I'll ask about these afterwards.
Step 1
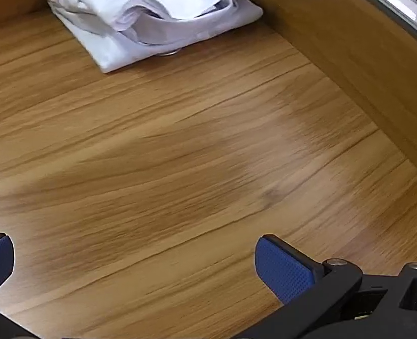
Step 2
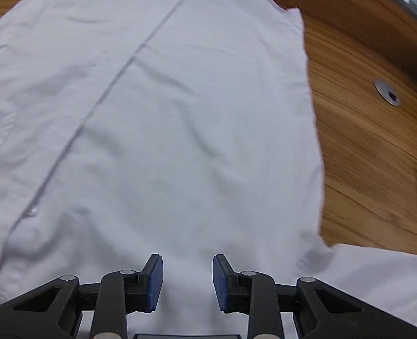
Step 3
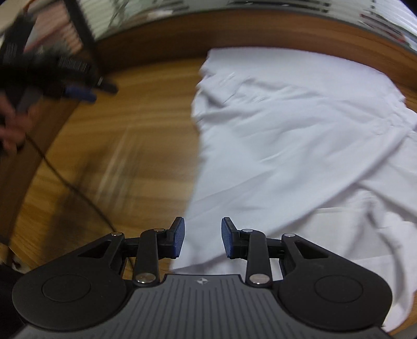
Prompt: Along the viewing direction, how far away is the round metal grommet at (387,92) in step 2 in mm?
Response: Looks like 402 millimeters.

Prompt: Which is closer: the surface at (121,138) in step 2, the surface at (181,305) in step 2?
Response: It looks like the surface at (181,305) in step 2 is nearer.

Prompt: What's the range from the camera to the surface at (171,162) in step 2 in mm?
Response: I'd say 243 millimeters.

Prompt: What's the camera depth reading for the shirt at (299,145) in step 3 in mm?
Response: I'd estimate 232 millimeters.

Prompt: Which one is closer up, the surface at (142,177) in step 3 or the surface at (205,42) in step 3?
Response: The closer one is the surface at (142,177) in step 3.

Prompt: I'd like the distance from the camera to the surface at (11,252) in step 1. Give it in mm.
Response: The depth is 115 millimeters.

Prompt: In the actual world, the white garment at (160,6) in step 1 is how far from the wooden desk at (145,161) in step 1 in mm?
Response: Around 162 millimeters.

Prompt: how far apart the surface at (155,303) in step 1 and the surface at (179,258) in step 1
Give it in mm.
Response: Somewhere around 41 millimeters.

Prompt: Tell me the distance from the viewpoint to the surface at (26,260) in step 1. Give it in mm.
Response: Looks like 257 millimeters.

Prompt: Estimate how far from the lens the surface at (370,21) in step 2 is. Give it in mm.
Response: That's 416 millimeters.

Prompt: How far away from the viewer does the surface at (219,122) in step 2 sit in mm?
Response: About 274 millimeters from the camera.

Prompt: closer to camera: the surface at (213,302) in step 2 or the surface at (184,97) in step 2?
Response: That's the surface at (213,302) in step 2.

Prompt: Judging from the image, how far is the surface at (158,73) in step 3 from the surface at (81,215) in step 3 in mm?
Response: Looks like 412 millimeters.

